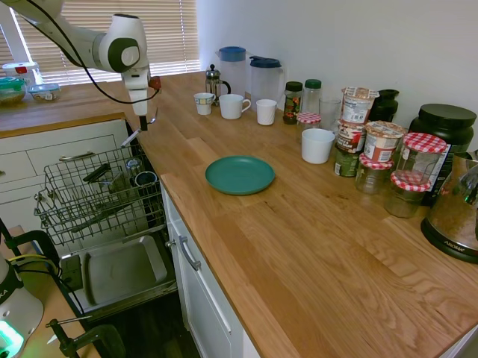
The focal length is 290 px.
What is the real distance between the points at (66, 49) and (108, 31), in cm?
11.6
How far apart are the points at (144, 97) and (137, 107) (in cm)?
3.7
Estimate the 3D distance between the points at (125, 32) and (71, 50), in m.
0.143
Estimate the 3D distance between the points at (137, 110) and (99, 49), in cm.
18.5
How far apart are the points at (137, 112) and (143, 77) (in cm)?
10.0
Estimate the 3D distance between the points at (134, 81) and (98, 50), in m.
0.121
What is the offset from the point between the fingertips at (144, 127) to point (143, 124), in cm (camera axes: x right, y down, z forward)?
0.1, -0.4, -1.9
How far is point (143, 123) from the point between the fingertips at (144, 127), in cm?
2.5
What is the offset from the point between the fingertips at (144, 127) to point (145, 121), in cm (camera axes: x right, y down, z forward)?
1.2, -1.5, -2.8
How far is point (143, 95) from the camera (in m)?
0.839
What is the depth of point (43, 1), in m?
0.524
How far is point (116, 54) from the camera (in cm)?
72.8
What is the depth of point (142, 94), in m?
0.839
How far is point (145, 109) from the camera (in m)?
0.860
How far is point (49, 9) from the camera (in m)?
0.542
